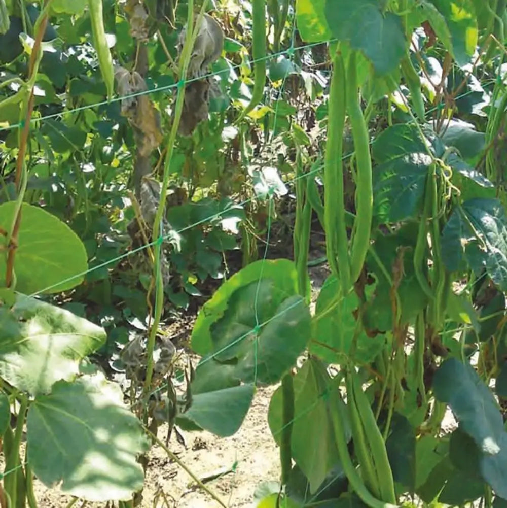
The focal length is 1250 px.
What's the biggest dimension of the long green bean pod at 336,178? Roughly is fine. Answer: Around 18 cm.
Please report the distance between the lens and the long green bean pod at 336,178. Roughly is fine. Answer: Around 94 cm.
